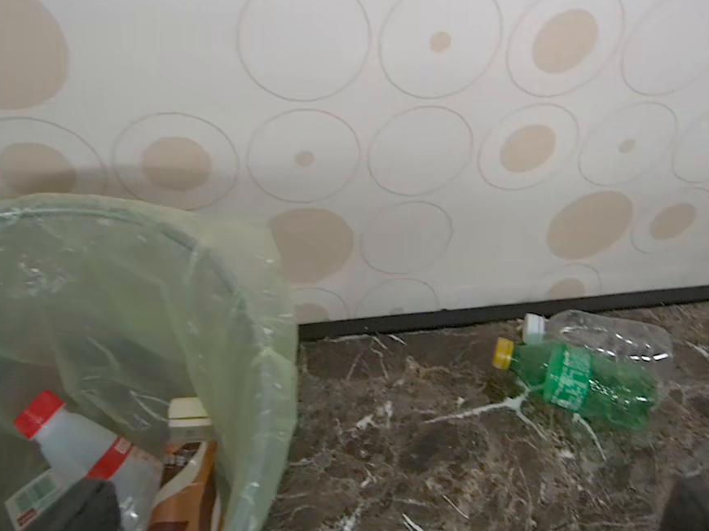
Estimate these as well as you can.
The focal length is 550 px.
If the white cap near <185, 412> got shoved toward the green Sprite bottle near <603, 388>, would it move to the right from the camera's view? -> yes
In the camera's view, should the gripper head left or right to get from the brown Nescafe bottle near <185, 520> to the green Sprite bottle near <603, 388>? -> right
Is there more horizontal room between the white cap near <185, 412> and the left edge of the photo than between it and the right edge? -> no
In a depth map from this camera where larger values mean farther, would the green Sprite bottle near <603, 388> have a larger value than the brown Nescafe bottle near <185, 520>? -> yes
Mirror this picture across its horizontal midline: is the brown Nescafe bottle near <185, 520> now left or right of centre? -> left
